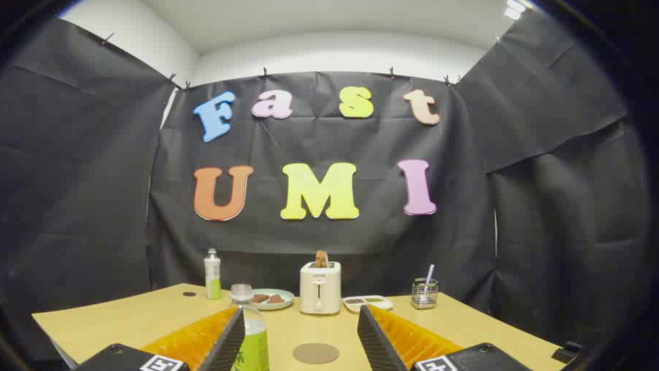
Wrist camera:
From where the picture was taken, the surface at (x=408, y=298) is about 74.8 cm away.
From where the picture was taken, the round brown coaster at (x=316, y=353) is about 34.8 cm away.
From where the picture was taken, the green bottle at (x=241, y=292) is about 24.4 cm away.
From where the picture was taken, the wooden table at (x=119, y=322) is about 28.2 cm away.
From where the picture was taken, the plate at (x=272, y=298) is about 70.0 cm away.
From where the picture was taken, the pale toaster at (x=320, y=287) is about 61.9 cm away.
